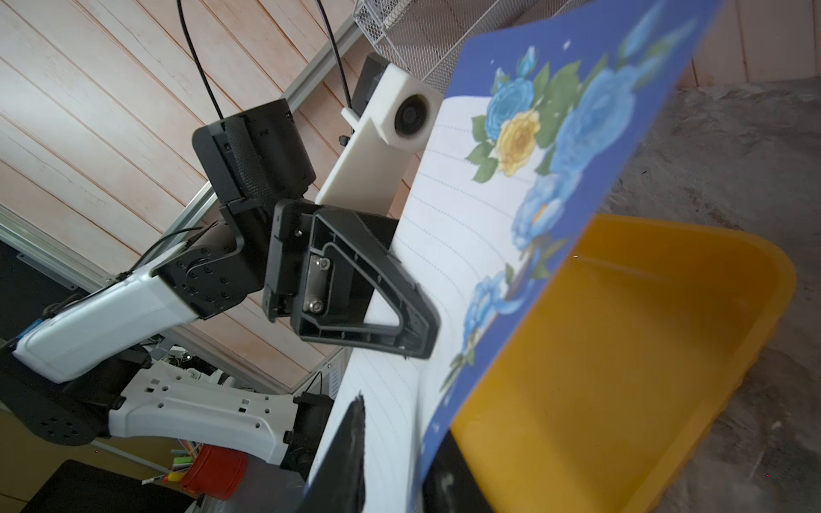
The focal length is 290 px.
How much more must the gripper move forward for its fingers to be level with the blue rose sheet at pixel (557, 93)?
15mm
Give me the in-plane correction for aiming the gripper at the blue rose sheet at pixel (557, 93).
right: 39mm, then up: 89mm
